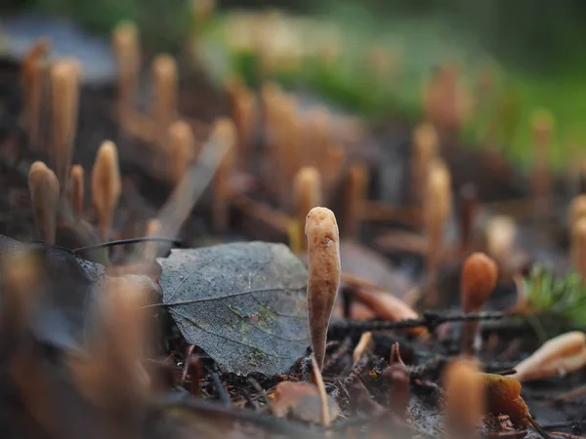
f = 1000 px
Input: which is deeper the brown leaf located at <301, 402> or the leaf litter located at <239, 304>
Answer in a sentence.
Output: Between the brown leaf located at <301, 402> and the leaf litter located at <239, 304>, the more distant from the lens is the leaf litter.
Input: Which would the camera see as farther away: point <187, 325> or the small twig located at <409, 324>? Answer in a sentence.
Output: Of point <187, 325> and the small twig located at <409, 324>, the more remote from the camera is the small twig located at <409, 324>.
Input: From where the camera stands, is the mushroom located at <321, 275> or point <45, 198> closer? Answer in a sentence.
Output: Depth-wise, of the mushroom located at <321, 275> and point <45, 198>, the nearer is the mushroom located at <321, 275>.
